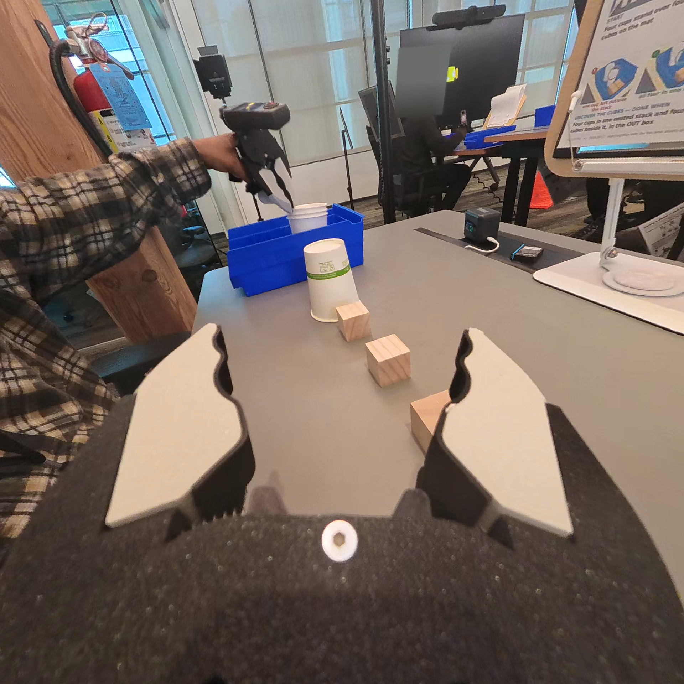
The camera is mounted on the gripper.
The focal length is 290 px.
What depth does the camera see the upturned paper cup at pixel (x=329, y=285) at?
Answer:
43.4 cm.
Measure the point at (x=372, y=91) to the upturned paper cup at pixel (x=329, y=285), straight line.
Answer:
195.2 cm.
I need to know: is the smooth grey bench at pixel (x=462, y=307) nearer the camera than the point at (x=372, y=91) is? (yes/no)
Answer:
Yes.
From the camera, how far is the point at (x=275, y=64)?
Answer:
405.0 cm.
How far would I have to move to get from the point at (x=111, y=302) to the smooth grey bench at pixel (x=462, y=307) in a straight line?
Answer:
87.6 cm.
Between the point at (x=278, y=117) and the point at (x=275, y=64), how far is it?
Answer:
515.7 cm.
